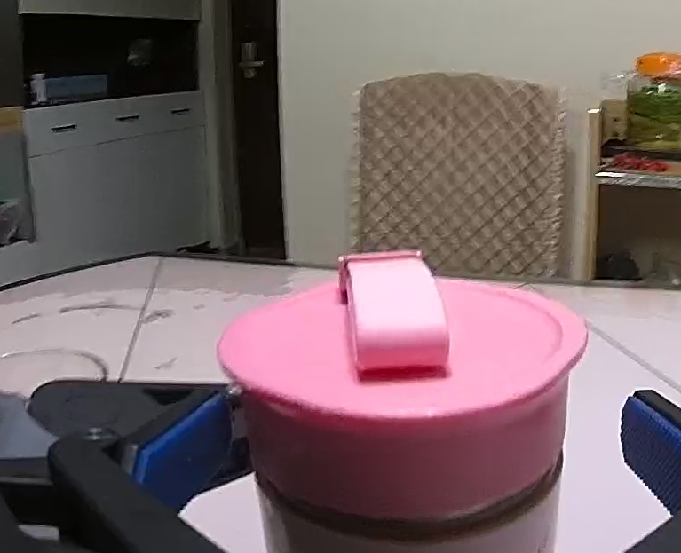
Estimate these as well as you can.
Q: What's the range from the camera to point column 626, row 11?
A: Depth: 1137 millimetres.
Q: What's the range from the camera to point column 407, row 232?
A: Depth: 1291 millimetres.
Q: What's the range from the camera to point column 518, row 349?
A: Depth: 146 millimetres.
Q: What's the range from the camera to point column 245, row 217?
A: Depth: 3375 millimetres.
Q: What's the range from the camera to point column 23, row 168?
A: Depth: 2235 millimetres.
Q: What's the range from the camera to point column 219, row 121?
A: Depth: 3242 millimetres.
